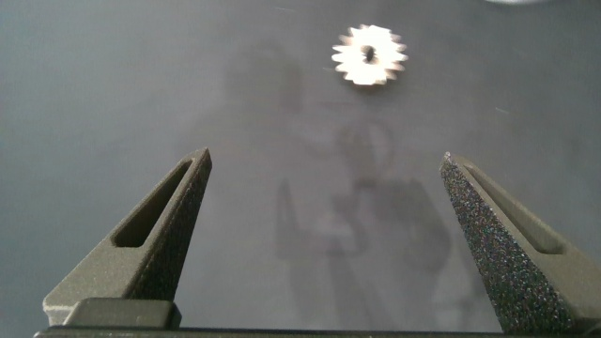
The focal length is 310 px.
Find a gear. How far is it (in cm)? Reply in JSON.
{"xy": [370, 55], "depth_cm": 22.2}
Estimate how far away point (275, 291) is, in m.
0.244
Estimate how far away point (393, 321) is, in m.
0.229
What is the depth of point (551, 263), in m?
0.073
